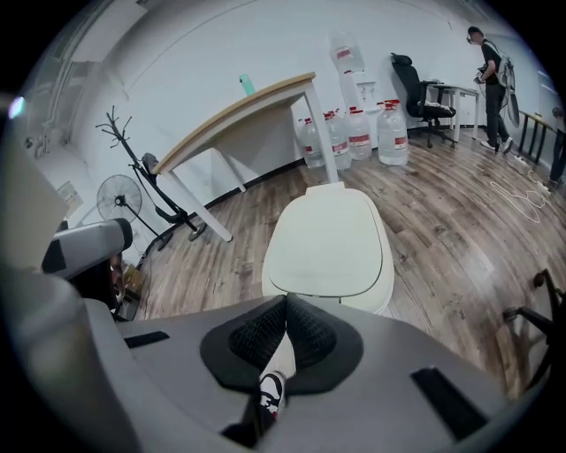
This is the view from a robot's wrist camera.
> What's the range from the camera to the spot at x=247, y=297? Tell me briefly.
Looks like 0.72 metres.
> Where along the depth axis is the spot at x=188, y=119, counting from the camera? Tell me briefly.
Approximately 1.16 metres.
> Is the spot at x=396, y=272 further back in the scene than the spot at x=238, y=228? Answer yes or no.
No
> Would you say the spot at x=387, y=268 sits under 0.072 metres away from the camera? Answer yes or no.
No
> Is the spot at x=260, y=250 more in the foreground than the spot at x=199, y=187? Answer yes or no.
Yes
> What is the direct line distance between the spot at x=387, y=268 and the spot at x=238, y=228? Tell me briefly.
Looks like 1.24 metres.
